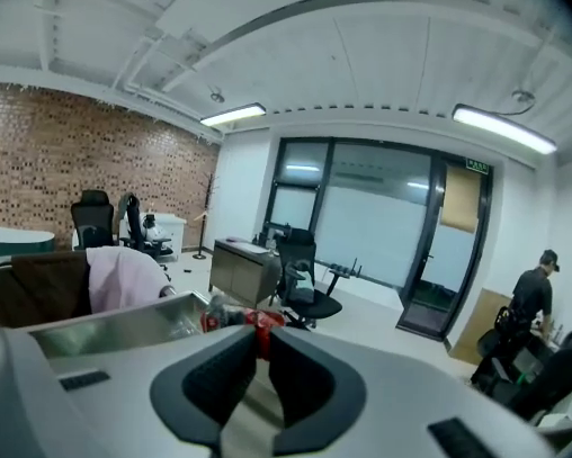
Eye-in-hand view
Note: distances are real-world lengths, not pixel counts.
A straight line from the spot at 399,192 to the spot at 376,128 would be 97.4 cm long.
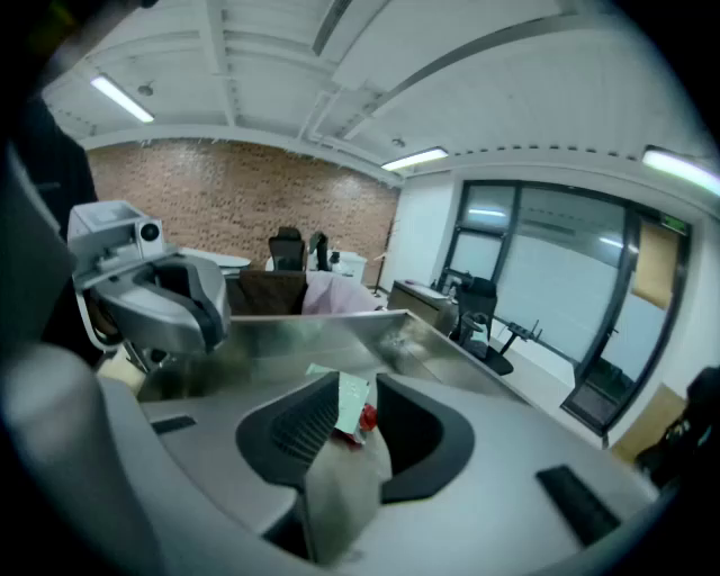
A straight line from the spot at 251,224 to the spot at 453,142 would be 351.1 cm long.
